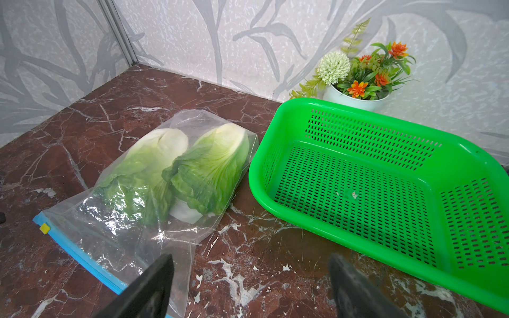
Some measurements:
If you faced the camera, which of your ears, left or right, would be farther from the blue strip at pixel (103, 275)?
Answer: left
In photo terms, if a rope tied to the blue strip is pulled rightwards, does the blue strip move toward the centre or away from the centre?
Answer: toward the centre
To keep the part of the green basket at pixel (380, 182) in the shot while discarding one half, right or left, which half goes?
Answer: left
